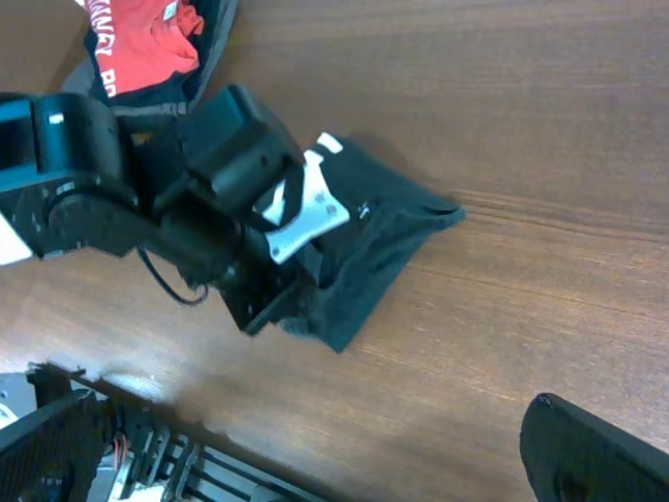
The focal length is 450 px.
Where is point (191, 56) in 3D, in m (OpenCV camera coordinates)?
(-0.229, -0.312, 0.710)

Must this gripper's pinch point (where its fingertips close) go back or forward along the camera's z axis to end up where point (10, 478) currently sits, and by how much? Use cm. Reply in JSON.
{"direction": "back", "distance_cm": 3.0}

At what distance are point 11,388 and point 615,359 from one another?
56.6 centimetres

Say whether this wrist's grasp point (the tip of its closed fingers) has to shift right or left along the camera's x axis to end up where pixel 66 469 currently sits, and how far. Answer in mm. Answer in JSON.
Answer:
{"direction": "left", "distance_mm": 44}

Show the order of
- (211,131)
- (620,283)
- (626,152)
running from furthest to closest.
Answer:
(626,152) → (620,283) → (211,131)

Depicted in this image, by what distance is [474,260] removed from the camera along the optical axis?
1.628 feet

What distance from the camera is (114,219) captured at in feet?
0.79

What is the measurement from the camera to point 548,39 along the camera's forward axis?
1.842ft

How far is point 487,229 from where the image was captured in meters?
0.50

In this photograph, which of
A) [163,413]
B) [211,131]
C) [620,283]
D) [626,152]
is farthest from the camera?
[163,413]

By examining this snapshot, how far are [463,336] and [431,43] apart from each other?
0.40 m

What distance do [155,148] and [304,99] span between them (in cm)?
43.1

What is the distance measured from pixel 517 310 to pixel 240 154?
332 mm

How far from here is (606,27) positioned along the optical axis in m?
0.54

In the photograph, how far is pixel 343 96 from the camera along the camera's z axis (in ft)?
2.12

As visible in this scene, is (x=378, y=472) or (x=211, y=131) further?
(x=378, y=472)

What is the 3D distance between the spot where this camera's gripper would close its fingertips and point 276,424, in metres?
0.45

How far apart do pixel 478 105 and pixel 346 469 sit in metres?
0.45

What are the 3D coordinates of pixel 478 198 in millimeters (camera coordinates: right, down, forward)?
(162, -59, 519)

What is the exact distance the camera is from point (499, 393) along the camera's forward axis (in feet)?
1.45

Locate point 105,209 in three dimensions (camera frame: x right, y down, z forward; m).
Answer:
(-0.121, -0.022, 0.232)

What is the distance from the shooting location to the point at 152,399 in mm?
577

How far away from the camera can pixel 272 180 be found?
11.03 inches

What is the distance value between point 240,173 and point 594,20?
513 millimetres

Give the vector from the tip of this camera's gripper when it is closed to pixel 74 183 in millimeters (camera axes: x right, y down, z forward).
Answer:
(-126, -69, 125)

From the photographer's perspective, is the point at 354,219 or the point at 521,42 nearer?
the point at 354,219

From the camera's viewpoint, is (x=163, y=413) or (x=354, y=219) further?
(x=163, y=413)
